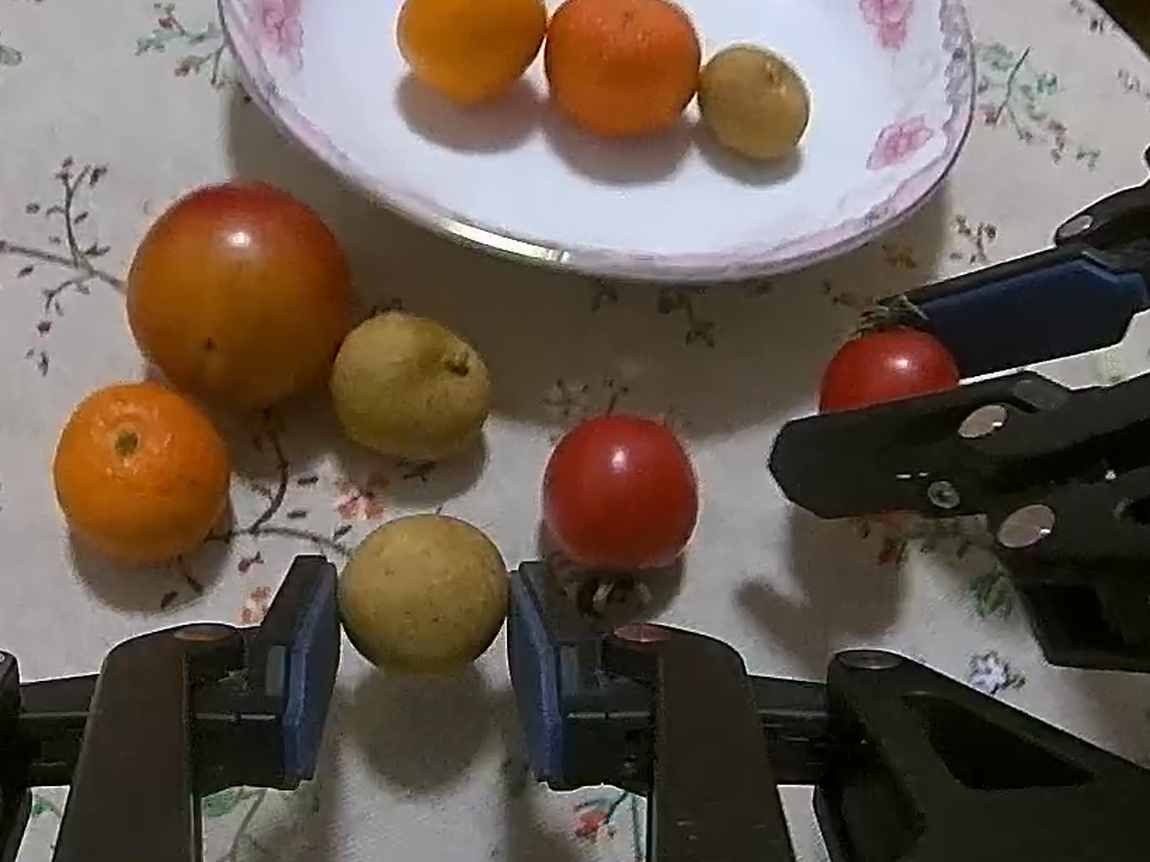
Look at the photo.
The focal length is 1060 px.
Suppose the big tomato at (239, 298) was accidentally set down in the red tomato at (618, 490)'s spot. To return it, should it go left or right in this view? left
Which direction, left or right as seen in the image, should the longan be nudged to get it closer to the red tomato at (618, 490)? right
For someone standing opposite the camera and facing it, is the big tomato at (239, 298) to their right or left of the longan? right
